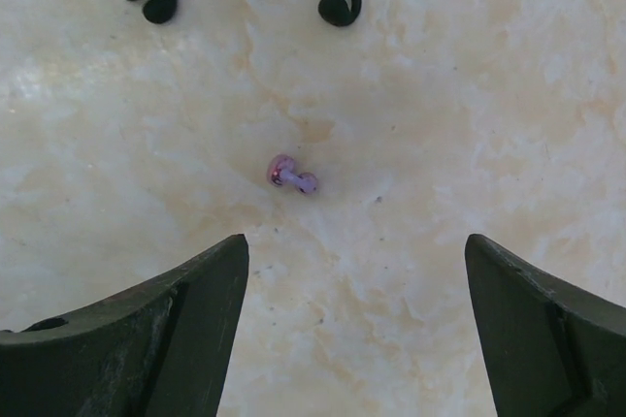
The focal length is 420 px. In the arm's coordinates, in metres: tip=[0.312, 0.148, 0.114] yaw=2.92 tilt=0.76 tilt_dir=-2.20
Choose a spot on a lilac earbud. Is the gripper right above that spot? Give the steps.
Lilac earbud: pixel (283, 164)
Going straight down, the gripper lands at: (297, 193)
Error right in the image ~ -0.009 m
Error up in the image ~ 0.019 m
Image right, in the arm's axes = (cos(yaw), sin(yaw)) = (cos(2.92), sin(2.92)) = (-0.976, 0.220)
Image up, in the arm's axes = (-sin(yaw), cos(yaw)) = (-0.220, -0.976)
Move = error right * image right + error up * image up = -0.009 * (-0.976, 0.220) + 0.019 * (-0.220, -0.976) = (0.005, -0.021) m
New position = tip + move = (0.312, 0.148) + (0.005, -0.021) = (0.317, 0.127) m
Distance to move = sqrt(0.005**2 + (-0.021)**2) = 0.022 m
Lined up (within 0.02 m)? 0.022 >= 0.02, so no
